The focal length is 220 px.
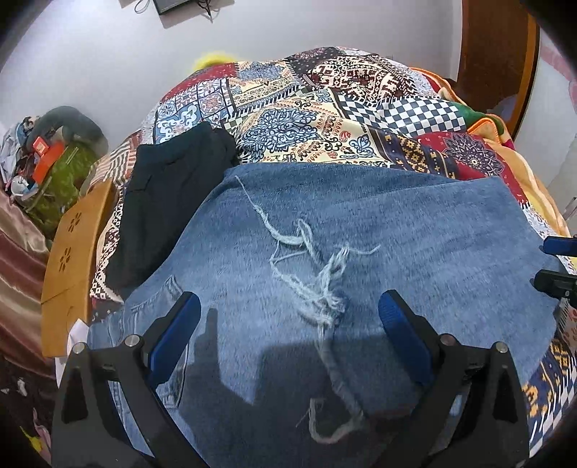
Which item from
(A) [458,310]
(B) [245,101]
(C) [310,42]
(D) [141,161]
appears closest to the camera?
(A) [458,310]

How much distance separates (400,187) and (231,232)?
14.3 cm

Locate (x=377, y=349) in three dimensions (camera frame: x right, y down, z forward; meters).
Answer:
(0.044, 0.058, 0.093)

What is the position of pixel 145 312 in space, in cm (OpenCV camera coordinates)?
(-14.1, 7.9, 17.5)

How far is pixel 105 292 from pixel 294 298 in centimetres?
31.0

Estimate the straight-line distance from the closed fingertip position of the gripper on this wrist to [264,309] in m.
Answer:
0.019

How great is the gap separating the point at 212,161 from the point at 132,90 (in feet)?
4.355

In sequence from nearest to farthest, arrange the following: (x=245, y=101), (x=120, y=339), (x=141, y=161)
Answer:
(x=120, y=339), (x=141, y=161), (x=245, y=101)

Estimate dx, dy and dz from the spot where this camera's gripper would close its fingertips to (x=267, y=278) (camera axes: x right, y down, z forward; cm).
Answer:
(-1.4, -0.7, 0.4)

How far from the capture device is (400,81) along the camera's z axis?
32.0 cm

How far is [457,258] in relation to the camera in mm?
117

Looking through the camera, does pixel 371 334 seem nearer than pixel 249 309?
Yes

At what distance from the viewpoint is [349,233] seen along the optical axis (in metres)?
0.143

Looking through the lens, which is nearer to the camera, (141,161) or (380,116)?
(380,116)

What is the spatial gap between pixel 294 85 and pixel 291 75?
0.326 ft

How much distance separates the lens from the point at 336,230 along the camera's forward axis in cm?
14.6

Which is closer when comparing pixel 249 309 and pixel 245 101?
pixel 249 309

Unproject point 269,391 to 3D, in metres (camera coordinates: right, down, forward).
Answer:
(-0.010, 0.082, 0.092)

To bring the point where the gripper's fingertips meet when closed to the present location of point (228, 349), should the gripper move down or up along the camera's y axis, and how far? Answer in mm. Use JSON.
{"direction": "down", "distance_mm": 31}

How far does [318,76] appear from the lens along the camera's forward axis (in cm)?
41.1

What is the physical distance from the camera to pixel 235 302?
0.127m

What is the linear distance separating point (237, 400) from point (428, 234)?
0.518 feet

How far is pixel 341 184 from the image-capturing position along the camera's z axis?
17.1cm

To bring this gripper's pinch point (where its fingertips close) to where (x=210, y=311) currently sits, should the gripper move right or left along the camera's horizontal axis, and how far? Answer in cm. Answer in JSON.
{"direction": "left", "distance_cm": 4.9}

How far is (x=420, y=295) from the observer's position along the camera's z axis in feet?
0.347

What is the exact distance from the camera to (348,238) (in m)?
0.141

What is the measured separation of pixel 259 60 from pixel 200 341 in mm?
1459
